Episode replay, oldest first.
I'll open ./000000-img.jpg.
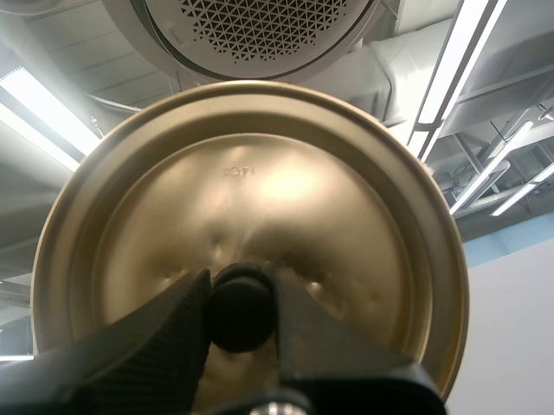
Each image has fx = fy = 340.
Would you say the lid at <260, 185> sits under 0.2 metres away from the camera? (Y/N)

Y

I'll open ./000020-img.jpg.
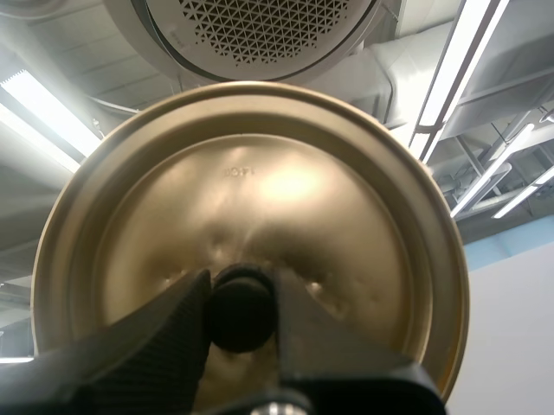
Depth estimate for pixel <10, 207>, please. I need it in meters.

2.13 metres

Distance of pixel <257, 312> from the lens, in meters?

0.12 metres

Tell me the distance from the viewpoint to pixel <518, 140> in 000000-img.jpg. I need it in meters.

3.05 metres

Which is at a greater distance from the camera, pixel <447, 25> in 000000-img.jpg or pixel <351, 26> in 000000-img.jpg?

pixel <447, 25> in 000000-img.jpg

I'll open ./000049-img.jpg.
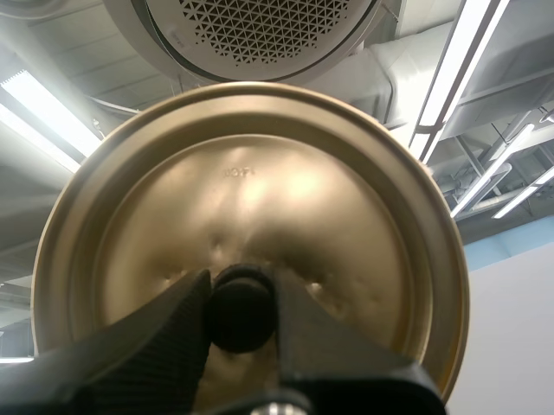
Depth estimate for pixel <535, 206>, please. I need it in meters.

4.85 metres

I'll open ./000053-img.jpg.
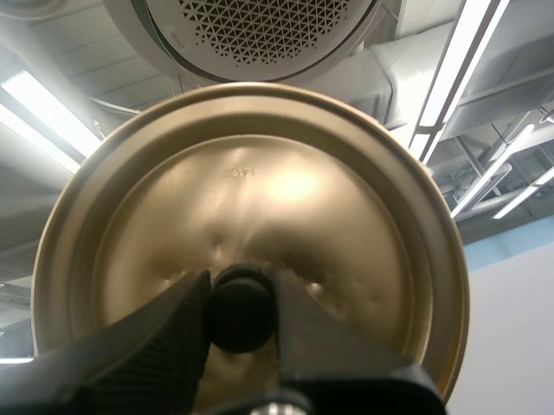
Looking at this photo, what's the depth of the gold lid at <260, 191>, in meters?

0.14 metres

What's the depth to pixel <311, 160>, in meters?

0.14 metres

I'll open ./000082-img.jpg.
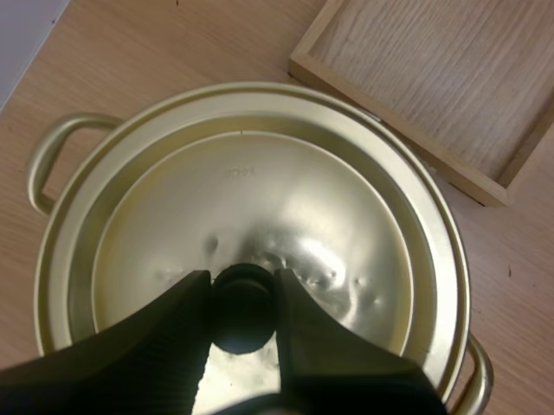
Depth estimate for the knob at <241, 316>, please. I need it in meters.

0.11 metres

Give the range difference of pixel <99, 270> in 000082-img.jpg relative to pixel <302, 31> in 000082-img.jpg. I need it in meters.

-0.08 metres

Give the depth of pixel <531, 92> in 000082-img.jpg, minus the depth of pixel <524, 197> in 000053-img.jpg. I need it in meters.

-4.34 metres

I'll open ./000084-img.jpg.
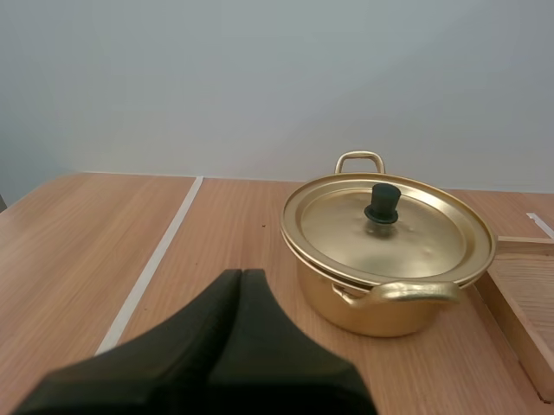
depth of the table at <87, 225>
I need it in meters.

0.39 metres

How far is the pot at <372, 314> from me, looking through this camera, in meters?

0.24 metres

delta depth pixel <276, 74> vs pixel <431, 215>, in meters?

0.12 metres

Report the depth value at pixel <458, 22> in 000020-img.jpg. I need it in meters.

1.44 metres

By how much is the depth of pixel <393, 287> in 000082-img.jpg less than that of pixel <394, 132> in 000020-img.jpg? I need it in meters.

2.16 metres

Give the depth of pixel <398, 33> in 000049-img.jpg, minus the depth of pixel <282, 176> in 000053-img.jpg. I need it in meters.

1.95 metres

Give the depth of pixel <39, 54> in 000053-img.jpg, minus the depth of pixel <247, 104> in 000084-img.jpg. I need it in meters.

1.15 metres

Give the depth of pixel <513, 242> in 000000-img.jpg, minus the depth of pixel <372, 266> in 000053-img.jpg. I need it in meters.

4.57 metres

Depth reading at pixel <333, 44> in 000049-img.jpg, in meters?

0.36 metres

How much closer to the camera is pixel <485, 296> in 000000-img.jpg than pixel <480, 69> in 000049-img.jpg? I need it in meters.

1.54 metres

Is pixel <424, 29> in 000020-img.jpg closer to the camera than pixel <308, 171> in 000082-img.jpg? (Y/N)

N

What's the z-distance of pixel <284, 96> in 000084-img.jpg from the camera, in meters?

0.43 metres

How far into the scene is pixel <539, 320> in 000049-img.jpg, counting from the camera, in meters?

0.47 metres

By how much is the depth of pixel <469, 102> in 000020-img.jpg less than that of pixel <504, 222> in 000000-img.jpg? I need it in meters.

2.55 metres

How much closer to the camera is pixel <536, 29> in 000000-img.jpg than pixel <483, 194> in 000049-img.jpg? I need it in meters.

2.45 metres

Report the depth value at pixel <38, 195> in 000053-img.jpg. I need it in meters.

2.12 metres

